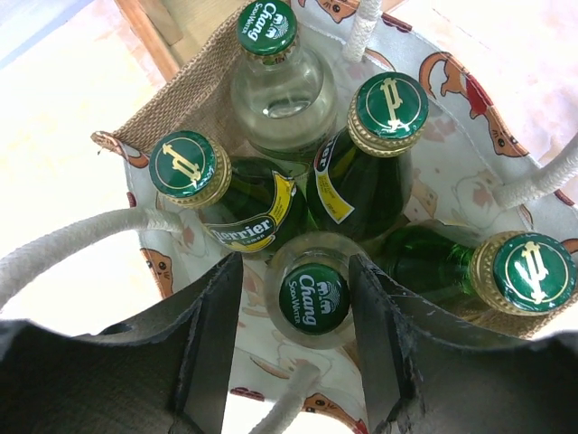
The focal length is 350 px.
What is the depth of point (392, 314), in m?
0.086
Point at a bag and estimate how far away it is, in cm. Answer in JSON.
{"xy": [479, 180], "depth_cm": 19.1}
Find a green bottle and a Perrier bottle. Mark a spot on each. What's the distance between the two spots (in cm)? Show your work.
Green bottle: at (517, 273), depth ≈ 10.7 cm
Perrier bottle: at (251, 207), depth ≈ 16.6 cm
Gap in the image plane ≈ 9.1 cm
Depth gap = 16.6 - 10.7 = 5.9 cm
Straight-line distance = √(gap in the image plane² + depth gap²) = √(9.1² + 5.9²) = 10.8 cm
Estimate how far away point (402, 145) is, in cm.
12.2
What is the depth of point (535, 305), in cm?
10.6
